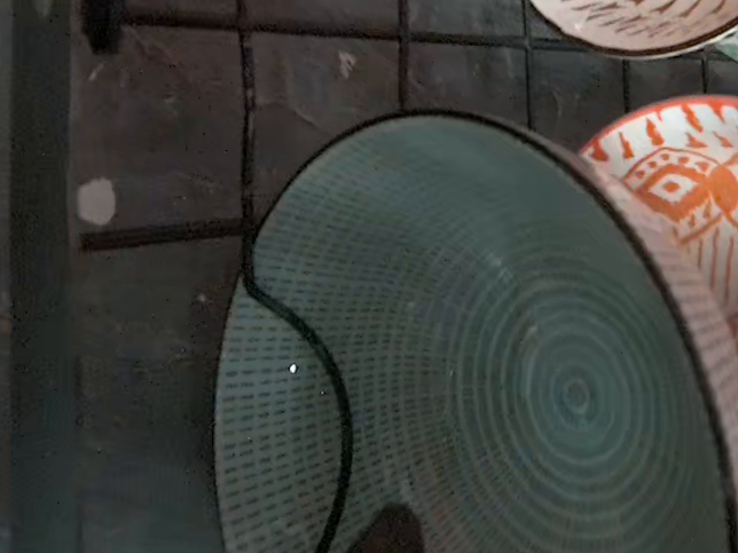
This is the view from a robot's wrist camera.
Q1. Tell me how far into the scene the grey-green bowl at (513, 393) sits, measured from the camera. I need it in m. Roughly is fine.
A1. Roughly 0.16 m from the viewpoint.

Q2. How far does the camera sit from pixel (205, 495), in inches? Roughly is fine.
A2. I'd estimate 8 in.

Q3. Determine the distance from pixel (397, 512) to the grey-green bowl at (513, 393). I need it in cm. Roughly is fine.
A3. ~6 cm

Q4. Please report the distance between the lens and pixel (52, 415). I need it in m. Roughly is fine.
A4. Depth: 0.18 m.

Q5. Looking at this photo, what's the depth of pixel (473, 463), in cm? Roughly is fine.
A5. It's roughly 17 cm from the lens.

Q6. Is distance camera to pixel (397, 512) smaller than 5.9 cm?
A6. No.

